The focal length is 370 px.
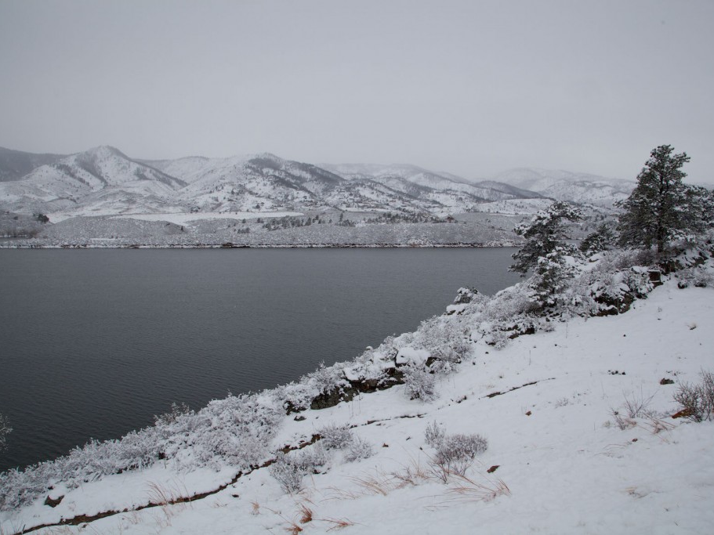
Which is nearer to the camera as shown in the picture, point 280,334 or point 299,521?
point 299,521

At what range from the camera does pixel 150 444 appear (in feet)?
36.2

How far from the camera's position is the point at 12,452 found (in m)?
13.7

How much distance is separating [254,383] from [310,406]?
21.1 ft

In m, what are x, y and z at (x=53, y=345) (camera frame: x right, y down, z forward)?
(-19.78, 5.13, 24.44)

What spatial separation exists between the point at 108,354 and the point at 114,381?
4.67 m

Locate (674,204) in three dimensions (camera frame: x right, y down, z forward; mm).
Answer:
(14855, -2919, 17224)

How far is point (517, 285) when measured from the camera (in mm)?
23913

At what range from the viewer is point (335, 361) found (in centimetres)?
2084

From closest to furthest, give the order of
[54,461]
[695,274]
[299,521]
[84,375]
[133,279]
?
[299,521], [54,461], [695,274], [84,375], [133,279]

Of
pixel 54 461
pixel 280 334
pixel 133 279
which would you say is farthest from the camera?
pixel 133 279

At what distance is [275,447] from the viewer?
10.3 m

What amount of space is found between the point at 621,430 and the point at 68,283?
5929 centimetres

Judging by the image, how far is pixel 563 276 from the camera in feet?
55.7

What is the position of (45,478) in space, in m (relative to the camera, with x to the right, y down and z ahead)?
(-8.63, 5.86, 10.40)

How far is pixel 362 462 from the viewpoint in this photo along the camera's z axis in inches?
326

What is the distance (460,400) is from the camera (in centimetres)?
1113

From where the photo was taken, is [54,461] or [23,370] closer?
[54,461]

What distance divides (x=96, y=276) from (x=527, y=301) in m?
58.7

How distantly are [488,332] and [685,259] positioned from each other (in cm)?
1018

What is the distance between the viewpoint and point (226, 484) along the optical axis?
8.89m

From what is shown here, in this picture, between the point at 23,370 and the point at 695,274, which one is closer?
the point at 695,274

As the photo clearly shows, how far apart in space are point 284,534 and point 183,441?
6.81m
